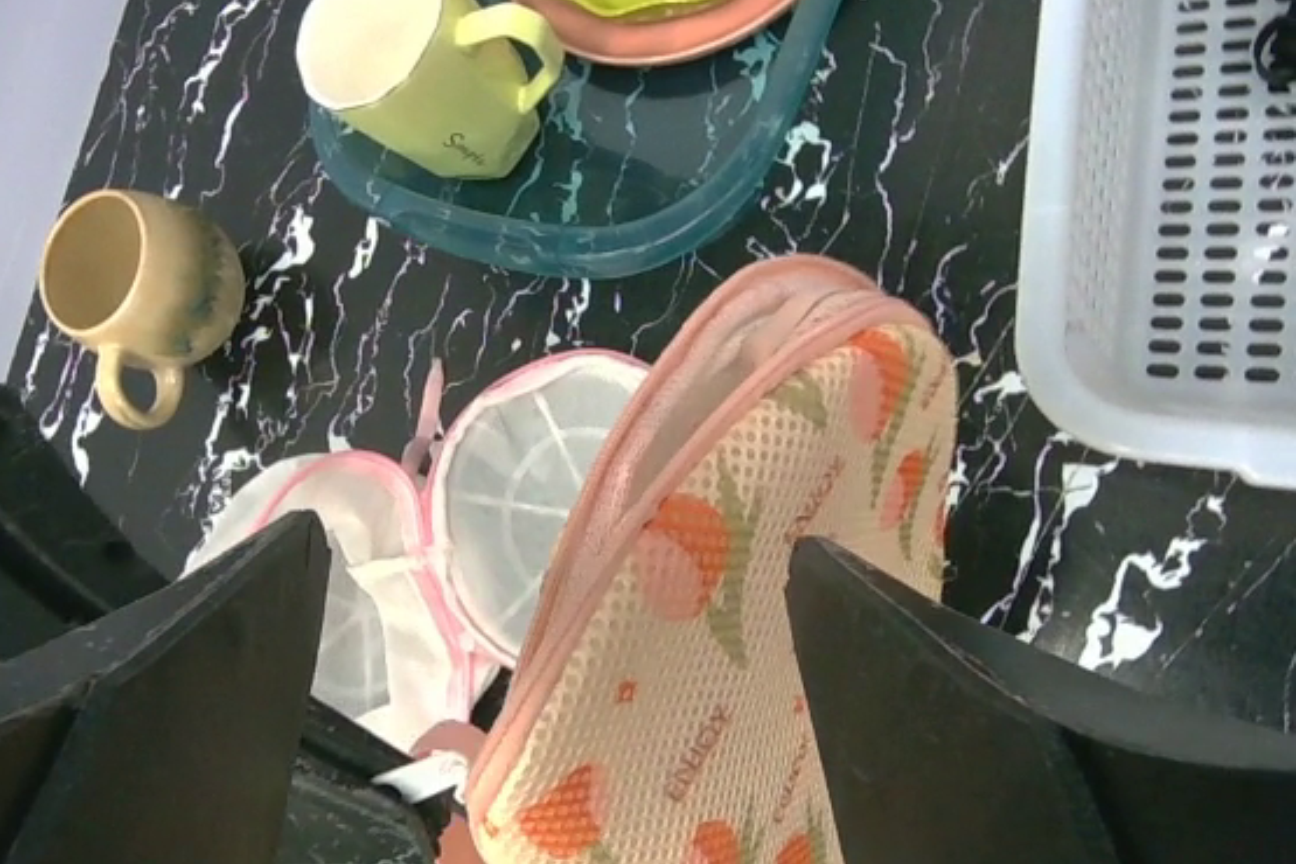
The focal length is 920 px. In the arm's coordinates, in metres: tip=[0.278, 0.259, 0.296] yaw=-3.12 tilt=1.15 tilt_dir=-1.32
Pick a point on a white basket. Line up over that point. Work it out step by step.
White basket: at (1159, 225)
Spot straight below the gripper: (847, 613)
Gap right in the image ~ 0.133 m
Gap up in the image ~ 0.148 m
Image right, in the arm's axes = (cos(yaw), sin(yaw)) = (cos(-3.12), sin(-3.12)) = (-1.000, -0.022)
Image up, in the arm's axes = (-sin(yaw), cos(yaw)) = (0.022, -1.000)
Move = gap right * image right + gap up * image up = 0.133 * (-1.000, -0.022) + 0.148 * (0.022, -1.000) = (-0.130, -0.151) m
Target = tip + move = (0.278, 0.259) + (-0.130, -0.151) = (0.148, 0.108) m
Length of the move = sqrt((-0.130)**2 + (-0.151)**2) = 0.199 m
Lined up to begin with (within 0.02 m)? 0.199 >= 0.02, so no
